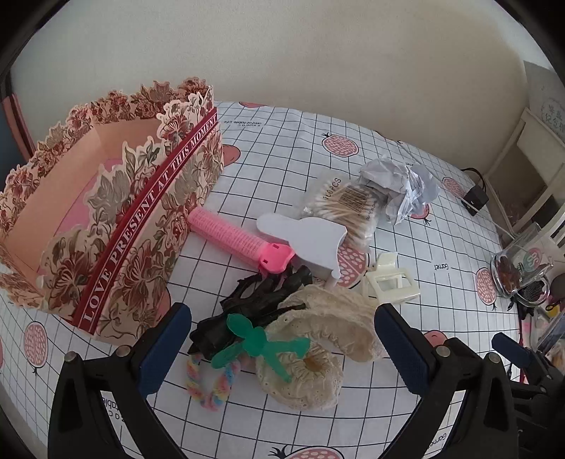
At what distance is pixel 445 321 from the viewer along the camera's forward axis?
182 millimetres

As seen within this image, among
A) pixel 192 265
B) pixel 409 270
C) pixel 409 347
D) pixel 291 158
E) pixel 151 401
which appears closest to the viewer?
pixel 409 347

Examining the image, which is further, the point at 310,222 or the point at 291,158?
the point at 291,158

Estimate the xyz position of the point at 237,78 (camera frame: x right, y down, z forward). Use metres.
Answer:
(-0.102, -0.376, 0.384)

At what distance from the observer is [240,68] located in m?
0.361

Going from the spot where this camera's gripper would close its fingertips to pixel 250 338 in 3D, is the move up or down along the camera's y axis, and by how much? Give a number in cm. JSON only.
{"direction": "down", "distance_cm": 2.3}

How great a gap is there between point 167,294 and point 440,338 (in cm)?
28.1

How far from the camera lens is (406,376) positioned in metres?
0.065

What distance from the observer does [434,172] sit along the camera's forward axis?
0.339 metres

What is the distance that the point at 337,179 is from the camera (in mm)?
228

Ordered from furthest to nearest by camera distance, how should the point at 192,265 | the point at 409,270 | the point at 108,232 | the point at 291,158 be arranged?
the point at 291,158, the point at 409,270, the point at 192,265, the point at 108,232

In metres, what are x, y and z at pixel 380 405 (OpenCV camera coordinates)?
(0.087, 0.143, 0.137)

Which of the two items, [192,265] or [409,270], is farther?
[409,270]

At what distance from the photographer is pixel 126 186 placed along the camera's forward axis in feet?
0.333

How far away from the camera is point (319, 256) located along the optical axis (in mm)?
180

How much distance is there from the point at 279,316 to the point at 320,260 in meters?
0.064

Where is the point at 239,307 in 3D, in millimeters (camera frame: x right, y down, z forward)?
(-29, 45, 143)

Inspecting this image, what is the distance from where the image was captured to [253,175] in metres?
0.261

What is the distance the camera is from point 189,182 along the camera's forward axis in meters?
0.174

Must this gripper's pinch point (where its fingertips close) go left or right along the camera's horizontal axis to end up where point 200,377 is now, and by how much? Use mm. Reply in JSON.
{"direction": "left", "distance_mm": 64}

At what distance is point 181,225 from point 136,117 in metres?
0.174

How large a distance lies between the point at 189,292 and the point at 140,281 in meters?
0.053

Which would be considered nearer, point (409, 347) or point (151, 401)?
point (409, 347)

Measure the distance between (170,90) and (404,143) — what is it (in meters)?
0.435

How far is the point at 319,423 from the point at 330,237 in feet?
0.542

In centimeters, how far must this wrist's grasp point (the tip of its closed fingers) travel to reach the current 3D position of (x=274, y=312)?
1.8

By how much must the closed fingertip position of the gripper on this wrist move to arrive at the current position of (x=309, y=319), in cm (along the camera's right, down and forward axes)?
(1.8, 1.4, 0.0)
